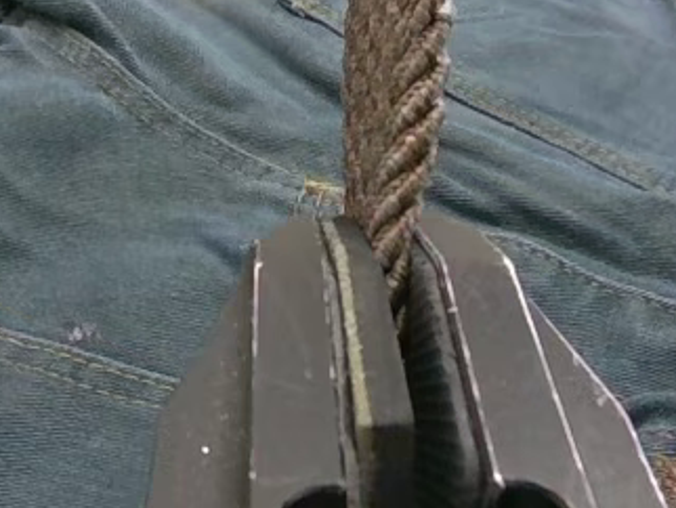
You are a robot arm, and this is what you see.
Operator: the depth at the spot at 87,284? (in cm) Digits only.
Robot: 21.5
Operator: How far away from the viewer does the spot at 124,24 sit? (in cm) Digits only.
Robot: 27.3
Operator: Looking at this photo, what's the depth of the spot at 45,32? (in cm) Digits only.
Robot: 26.8
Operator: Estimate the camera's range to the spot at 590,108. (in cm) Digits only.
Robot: 29.5
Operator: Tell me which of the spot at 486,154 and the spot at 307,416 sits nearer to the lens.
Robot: spot at 307,416
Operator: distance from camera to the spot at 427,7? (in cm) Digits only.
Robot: 7.8
